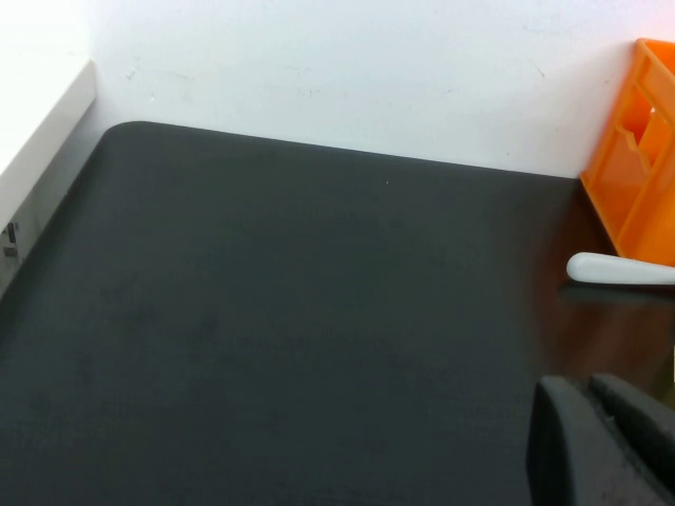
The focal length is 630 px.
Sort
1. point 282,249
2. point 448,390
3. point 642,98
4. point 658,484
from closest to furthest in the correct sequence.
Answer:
point 658,484 → point 448,390 → point 282,249 → point 642,98

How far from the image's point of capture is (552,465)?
0.099 meters

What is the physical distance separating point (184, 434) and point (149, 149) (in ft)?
0.909

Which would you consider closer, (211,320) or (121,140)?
(211,320)

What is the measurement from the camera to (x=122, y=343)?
359 millimetres

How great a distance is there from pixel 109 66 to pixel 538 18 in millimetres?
347

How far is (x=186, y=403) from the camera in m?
0.334

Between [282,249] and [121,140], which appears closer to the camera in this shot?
[282,249]

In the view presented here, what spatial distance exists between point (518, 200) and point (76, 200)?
34.5 cm

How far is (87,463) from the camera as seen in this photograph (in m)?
0.301

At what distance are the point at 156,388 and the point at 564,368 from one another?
9.42 inches

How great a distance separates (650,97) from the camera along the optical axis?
1.568 ft

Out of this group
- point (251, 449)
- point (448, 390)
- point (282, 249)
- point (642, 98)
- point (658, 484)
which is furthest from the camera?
point (642, 98)

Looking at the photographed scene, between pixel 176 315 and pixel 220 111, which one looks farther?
pixel 220 111

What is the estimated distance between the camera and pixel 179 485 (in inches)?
11.77

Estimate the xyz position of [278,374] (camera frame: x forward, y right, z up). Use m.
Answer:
(0.356, -0.030, -0.063)

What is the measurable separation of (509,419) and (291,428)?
0.398 ft

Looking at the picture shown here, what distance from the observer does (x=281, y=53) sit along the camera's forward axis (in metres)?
0.519

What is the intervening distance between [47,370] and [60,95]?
0.245m

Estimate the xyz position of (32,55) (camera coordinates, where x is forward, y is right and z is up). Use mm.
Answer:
(531, -249, 171)

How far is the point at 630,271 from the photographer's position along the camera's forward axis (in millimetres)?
454

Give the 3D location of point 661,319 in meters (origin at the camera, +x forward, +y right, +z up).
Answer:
(0.438, 0.224, -0.040)

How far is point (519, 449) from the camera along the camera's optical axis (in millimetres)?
339
